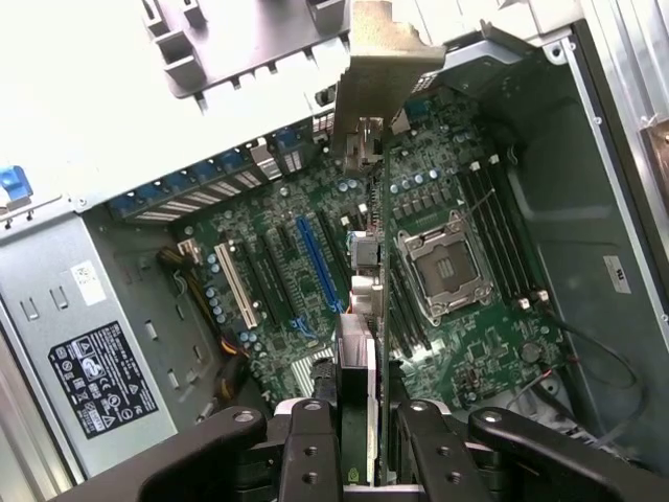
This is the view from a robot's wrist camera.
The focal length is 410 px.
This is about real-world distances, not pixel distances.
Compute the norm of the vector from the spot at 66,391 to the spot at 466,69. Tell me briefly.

approx 358 mm

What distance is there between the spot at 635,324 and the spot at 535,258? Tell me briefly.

120 mm

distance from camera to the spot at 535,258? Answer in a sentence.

The camera is 415 mm from the spot at 535,258.

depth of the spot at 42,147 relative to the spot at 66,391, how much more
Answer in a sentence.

My estimate is 151 mm.

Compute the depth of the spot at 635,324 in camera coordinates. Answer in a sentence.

It's about 308 mm away.

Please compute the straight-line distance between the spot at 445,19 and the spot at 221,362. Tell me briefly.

~412 mm

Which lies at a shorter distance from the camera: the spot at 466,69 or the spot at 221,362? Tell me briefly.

Going with the spot at 466,69.

